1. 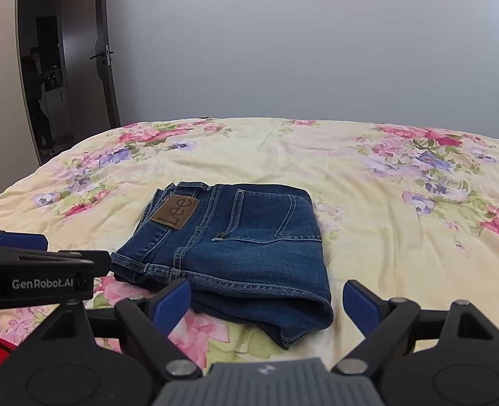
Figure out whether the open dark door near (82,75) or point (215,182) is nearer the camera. point (215,182)
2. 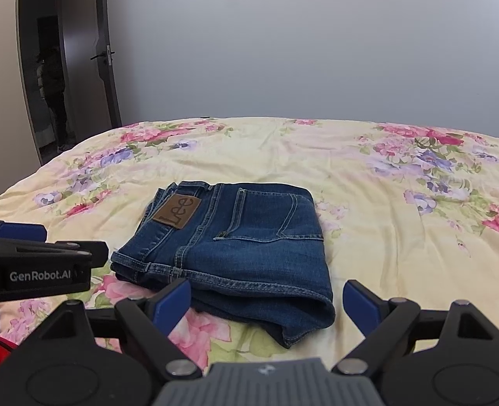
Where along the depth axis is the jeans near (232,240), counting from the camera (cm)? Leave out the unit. 35
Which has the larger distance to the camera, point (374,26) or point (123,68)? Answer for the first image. point (123,68)
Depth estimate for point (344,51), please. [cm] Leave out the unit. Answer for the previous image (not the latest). 164
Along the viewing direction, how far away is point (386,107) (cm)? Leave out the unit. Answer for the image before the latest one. 171
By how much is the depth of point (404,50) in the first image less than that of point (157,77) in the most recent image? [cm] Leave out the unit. 65
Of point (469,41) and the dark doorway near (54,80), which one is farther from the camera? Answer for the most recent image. dark doorway near (54,80)
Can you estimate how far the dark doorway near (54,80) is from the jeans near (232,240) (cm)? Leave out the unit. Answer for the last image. 476
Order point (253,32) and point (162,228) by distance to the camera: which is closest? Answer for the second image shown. point (162,228)
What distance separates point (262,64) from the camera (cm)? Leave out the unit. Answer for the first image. 186
